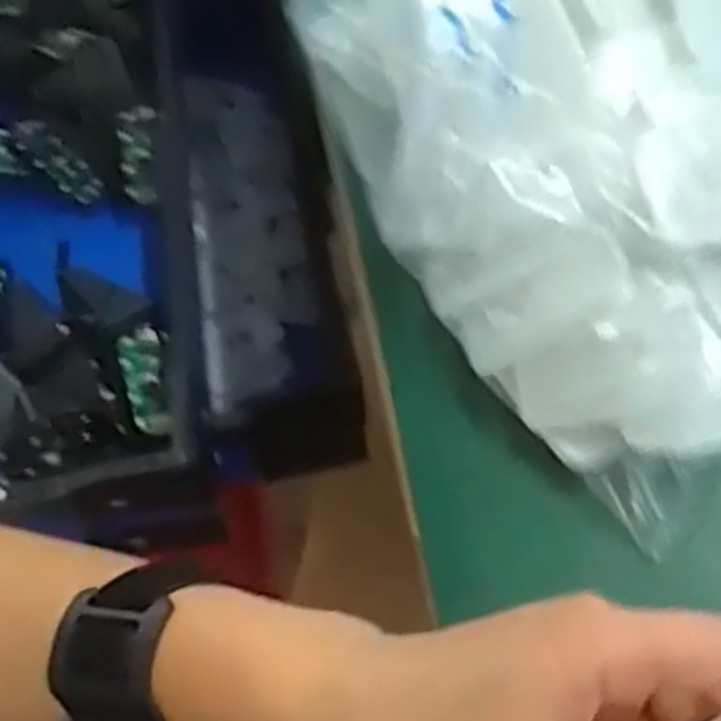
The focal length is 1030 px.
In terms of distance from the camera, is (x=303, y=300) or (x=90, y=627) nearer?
(x=90, y=627)

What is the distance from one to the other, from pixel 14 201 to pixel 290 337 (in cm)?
20.8

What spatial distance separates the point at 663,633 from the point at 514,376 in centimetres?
14.3

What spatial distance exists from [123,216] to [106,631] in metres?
0.46

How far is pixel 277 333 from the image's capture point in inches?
28.39

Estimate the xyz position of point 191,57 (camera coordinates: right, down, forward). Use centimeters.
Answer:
(-12.9, -23.1, 83.3)

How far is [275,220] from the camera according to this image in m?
0.75

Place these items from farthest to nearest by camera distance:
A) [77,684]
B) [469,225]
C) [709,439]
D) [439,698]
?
[469,225]
[709,439]
[77,684]
[439,698]

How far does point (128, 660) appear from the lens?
0.976ft

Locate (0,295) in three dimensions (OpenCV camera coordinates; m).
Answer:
(-0.216, -0.038, 0.646)

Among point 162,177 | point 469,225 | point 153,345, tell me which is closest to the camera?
point 469,225

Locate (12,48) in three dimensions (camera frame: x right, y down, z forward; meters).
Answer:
(-0.245, -0.219, 0.775)

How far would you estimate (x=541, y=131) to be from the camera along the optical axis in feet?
1.26

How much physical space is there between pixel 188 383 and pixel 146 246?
0.625 feet

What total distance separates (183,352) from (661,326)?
297 millimetres

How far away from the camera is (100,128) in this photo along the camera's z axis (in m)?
0.72

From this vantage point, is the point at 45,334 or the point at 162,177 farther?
the point at 162,177

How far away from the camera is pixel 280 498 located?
67.8 cm

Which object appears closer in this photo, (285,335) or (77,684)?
(77,684)

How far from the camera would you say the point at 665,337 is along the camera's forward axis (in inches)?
14.13

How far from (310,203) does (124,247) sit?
0.468 feet

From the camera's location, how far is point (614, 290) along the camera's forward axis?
0.36 m

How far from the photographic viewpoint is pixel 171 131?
69.6 centimetres
